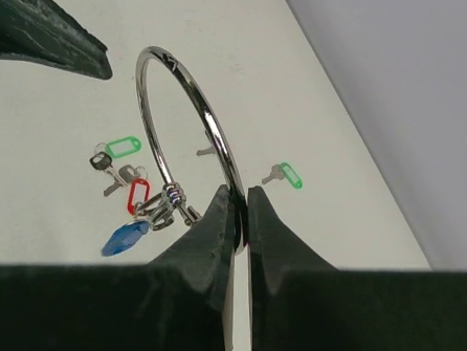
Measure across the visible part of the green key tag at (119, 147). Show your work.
Physical size ~ 4.4 cm
Edge pixels: (106, 152), (139, 141)
Size in pixels = sqrt((139 - 106)**2 + (152 - 141)**2) = 35 px
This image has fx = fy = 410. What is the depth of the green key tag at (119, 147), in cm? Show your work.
Depth = focal length * physical size / size in pixels = 410 * 4.4 / 35 = 51.5 cm
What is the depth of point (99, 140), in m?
0.50
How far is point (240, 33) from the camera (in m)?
0.76
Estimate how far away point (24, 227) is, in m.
0.41
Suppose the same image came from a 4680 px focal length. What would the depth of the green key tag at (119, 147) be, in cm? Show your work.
Depth = focal length * physical size / size in pixels = 4680 * 4.4 / 35 = 588.3 cm
